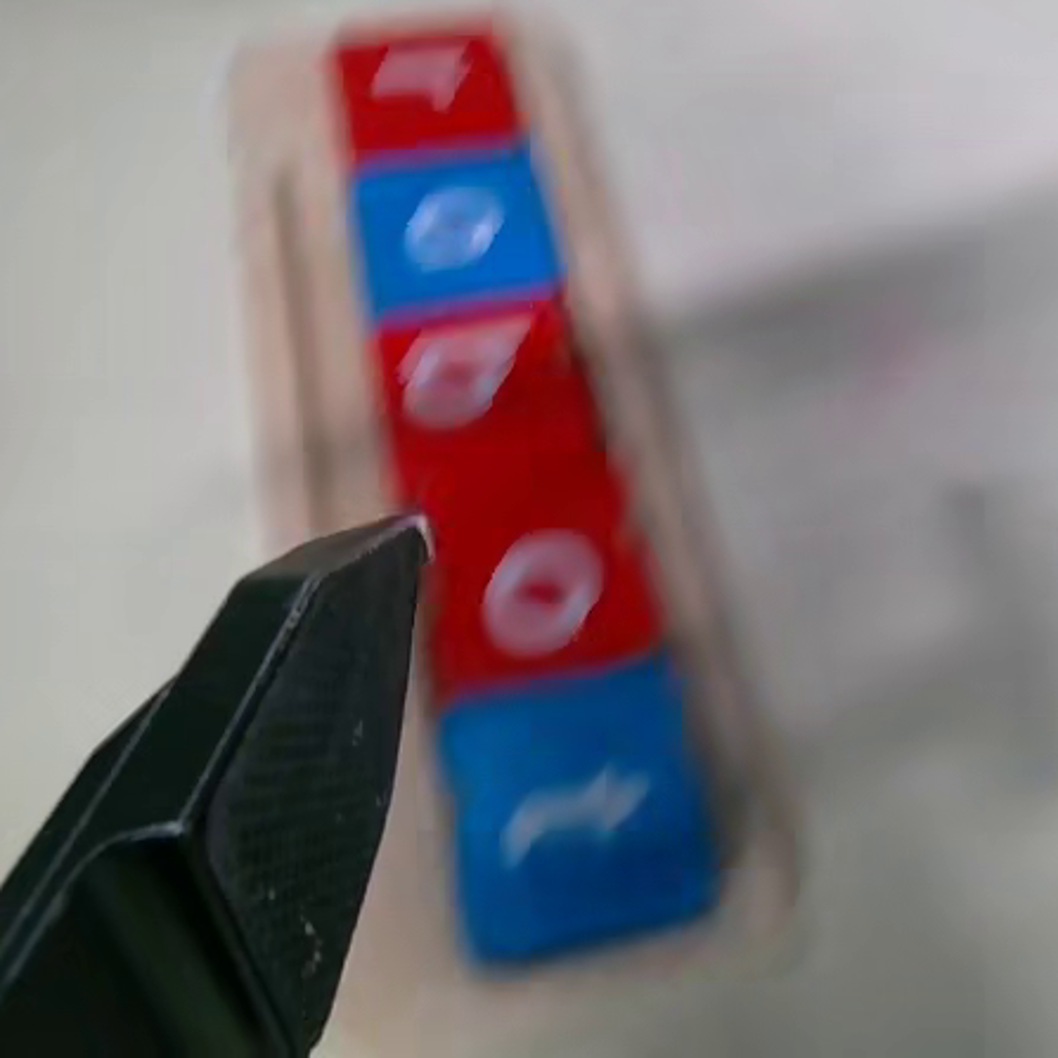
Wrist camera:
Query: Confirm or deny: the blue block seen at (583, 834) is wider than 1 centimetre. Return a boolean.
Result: True
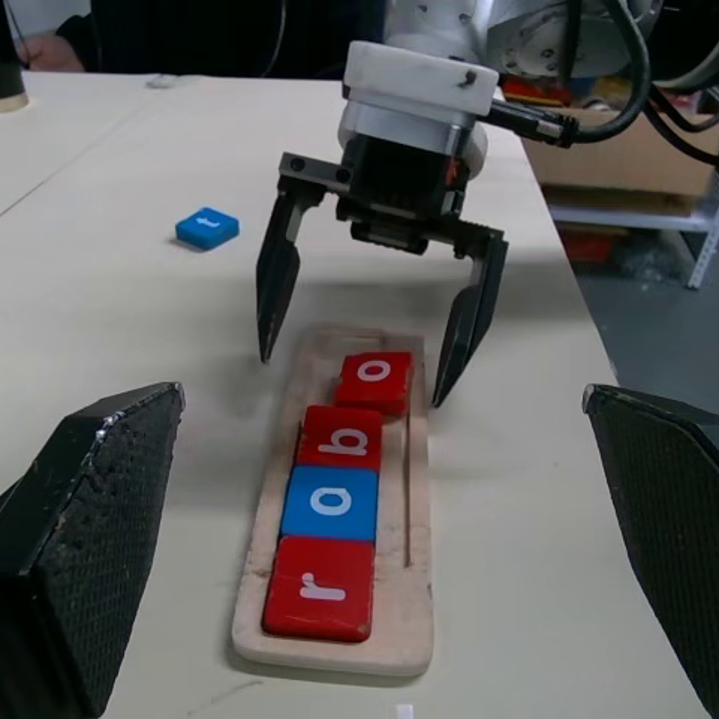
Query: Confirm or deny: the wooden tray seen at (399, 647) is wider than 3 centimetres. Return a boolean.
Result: True
